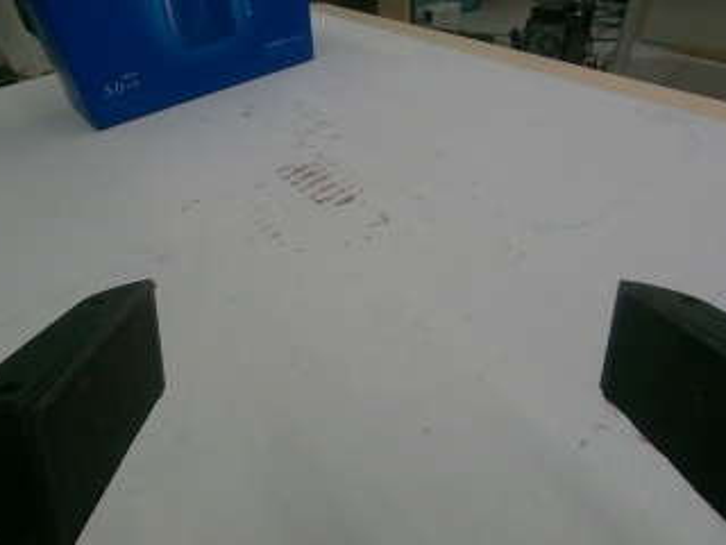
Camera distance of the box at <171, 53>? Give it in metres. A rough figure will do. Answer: Maybe 0.51 m.
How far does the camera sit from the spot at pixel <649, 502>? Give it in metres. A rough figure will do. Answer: Its depth is about 0.20 m.
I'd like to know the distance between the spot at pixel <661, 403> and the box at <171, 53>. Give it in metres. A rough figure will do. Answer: My estimate is 0.55 m.
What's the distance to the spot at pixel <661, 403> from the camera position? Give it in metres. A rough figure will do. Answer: Approximately 0.09 m.
